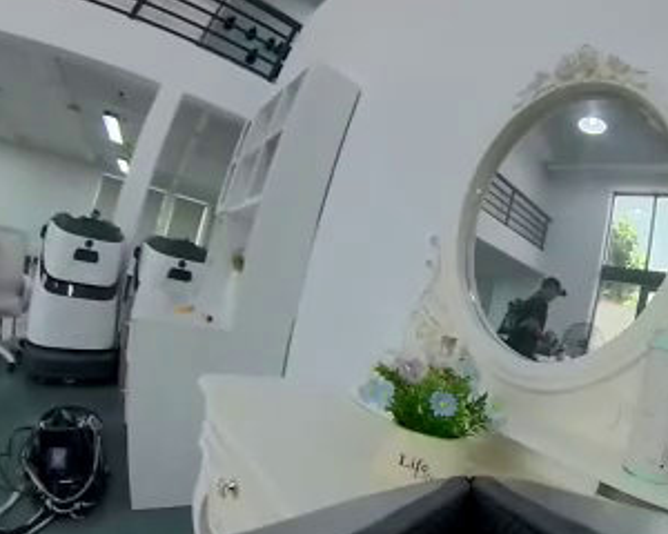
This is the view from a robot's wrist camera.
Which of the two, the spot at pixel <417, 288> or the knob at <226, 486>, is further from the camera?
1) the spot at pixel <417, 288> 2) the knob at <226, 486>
1
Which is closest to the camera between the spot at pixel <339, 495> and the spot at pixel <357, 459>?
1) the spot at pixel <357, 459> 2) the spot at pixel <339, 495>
2
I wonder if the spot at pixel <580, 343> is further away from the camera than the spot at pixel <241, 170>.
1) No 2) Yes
1
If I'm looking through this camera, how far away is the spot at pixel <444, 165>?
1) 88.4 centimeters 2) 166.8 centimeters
1
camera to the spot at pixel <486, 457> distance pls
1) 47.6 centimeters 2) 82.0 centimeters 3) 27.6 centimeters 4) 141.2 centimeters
1
